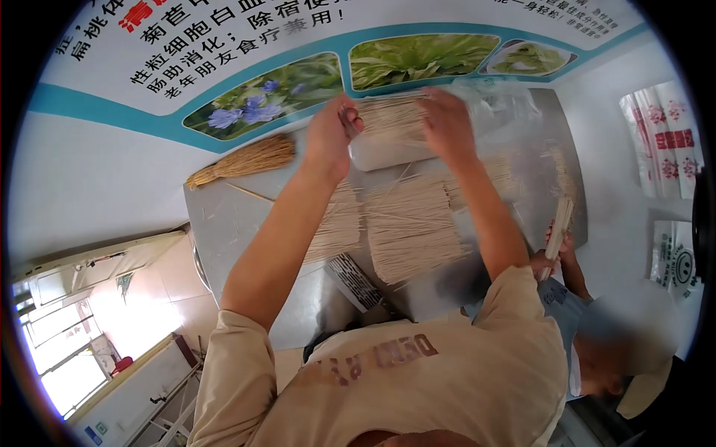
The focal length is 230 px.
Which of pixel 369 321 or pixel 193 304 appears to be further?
pixel 193 304

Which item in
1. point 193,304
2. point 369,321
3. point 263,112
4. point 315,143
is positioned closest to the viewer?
point 315,143

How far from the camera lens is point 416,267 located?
26.28 inches

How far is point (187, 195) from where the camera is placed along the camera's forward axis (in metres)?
0.67

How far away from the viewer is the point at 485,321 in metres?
0.28

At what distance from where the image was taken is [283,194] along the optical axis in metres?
0.27

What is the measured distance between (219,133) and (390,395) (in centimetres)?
61.9

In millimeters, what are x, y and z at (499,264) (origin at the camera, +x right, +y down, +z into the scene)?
(266, 75, 374)

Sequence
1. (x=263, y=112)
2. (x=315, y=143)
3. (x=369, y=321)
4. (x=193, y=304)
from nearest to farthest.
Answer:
1. (x=315, y=143)
2. (x=263, y=112)
3. (x=369, y=321)
4. (x=193, y=304)

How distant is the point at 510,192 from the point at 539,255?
0.24 metres

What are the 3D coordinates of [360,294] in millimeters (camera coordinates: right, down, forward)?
(2, 210, 675)

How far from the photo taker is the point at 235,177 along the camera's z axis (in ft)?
2.14

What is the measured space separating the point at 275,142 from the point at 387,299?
1.877 ft

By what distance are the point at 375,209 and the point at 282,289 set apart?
1.338ft

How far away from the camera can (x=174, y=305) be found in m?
1.50

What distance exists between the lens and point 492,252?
376 millimetres

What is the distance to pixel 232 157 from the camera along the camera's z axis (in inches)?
24.00

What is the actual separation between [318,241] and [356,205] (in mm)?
157

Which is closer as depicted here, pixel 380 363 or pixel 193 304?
pixel 380 363

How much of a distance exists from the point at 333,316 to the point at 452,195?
564mm

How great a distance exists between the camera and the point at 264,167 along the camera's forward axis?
0.63 meters

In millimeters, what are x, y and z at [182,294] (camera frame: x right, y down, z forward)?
(-1612, 632, 1562)
